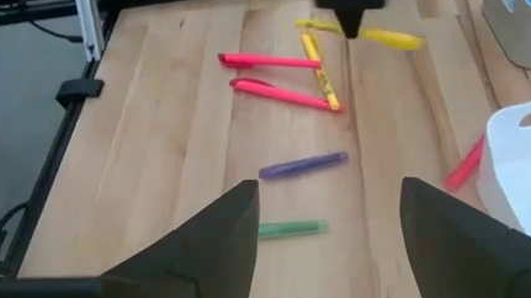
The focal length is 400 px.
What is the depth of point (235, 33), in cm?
53.5
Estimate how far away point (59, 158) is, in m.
0.45
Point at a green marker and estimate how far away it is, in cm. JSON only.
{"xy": [292, 228], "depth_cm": 36.1}
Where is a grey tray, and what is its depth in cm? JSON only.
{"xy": [520, 20], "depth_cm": 39.1}
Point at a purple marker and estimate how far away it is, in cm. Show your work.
Pixel: (304, 164)
Edges: (258, 176), (348, 157)
Size in the image = √((348 - 258)² + (176 - 157)²) = 92 px
Physical size ≈ 9.0 cm
Depth = focal length · physical size / size in the image = 400 · 9.0 / 92 = 39.1 cm
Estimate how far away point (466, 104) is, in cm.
41.5
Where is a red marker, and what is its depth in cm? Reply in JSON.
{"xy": [467, 163], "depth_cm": 36.9}
